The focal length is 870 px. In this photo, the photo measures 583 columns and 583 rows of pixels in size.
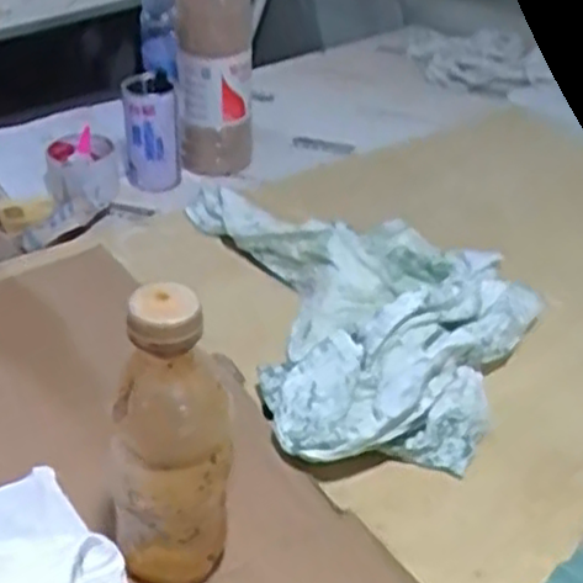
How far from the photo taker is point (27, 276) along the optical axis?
844 mm

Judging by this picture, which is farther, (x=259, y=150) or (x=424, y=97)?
(x=424, y=97)

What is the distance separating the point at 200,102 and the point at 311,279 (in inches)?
12.08

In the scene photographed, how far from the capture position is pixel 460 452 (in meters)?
0.658

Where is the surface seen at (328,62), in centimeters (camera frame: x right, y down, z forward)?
(5.4, -34.8, 137.1)

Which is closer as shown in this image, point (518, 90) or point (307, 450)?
point (307, 450)

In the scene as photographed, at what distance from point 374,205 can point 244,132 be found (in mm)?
192

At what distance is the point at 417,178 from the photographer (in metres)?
1.045

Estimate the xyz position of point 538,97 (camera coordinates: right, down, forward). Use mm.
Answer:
(339, -266, 1269)

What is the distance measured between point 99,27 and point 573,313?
143.4 cm

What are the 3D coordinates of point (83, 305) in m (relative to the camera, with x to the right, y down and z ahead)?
(-0.206, 0.013, 0.845)

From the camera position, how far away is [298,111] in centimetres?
123.8

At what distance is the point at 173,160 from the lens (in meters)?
1.046

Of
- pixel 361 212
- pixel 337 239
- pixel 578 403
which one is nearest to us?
pixel 578 403

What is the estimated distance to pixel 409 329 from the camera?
2.337 feet

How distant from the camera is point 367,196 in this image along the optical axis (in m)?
1.039

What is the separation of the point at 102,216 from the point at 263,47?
90.8 cm

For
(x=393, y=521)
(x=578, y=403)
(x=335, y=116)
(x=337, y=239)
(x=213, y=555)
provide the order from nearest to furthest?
(x=213, y=555), (x=393, y=521), (x=578, y=403), (x=337, y=239), (x=335, y=116)

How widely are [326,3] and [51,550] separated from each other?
1368 millimetres

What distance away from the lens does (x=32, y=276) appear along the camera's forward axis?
84.4cm

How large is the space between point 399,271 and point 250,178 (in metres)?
0.350

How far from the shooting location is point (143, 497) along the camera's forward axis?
19.26 inches

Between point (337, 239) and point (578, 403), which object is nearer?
point (578, 403)
